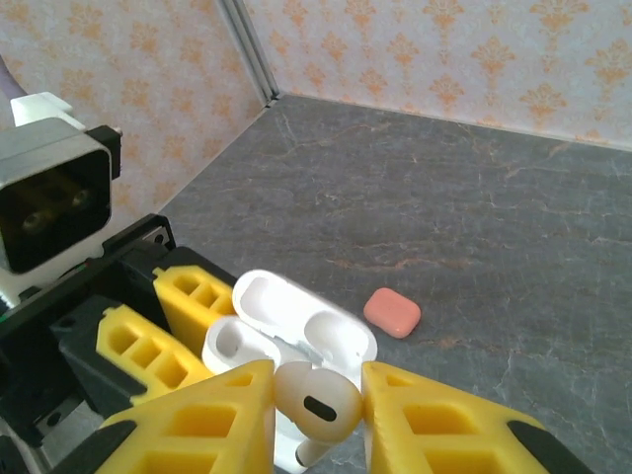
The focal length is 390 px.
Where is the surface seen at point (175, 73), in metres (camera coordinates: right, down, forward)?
(-0.276, -0.306, 0.732)

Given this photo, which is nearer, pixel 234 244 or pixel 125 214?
pixel 234 244

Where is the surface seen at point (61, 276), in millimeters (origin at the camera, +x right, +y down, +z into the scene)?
(-113, 18, 167)

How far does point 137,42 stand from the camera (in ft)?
2.178

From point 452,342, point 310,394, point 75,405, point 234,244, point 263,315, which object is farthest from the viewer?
point 234,244

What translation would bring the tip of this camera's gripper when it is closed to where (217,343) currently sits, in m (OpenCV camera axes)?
(-0.038, 0.005, 0.049)

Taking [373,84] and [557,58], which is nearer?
[557,58]

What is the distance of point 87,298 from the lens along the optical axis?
16.1cm

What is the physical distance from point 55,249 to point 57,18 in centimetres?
61.6

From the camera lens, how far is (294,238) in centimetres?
56.1

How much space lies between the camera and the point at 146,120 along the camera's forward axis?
71.9 centimetres

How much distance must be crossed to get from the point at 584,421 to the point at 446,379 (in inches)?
4.52

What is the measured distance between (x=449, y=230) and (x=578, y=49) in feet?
0.877

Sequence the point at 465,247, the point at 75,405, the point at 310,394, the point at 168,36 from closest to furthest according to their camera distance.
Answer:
1. the point at 310,394
2. the point at 75,405
3. the point at 465,247
4. the point at 168,36

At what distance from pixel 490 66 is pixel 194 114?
0.556m

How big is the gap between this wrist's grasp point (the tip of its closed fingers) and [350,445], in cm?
32.4

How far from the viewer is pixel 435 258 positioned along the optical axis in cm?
47.2

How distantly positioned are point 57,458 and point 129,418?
532mm

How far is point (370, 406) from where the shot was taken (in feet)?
0.252

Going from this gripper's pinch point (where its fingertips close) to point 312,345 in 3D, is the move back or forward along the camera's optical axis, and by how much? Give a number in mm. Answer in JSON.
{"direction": "forward", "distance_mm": 52}

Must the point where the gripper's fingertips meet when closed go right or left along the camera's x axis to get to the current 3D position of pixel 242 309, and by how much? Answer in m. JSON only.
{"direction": "left", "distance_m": 0.030}

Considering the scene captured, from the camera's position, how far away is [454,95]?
0.616 m

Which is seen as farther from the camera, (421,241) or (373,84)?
(373,84)

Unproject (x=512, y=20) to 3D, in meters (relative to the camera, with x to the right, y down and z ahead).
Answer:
(0.245, -0.272, 0.487)

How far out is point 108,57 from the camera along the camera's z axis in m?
0.637

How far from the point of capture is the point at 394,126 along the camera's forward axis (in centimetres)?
65.8

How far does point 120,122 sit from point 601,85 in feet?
2.425
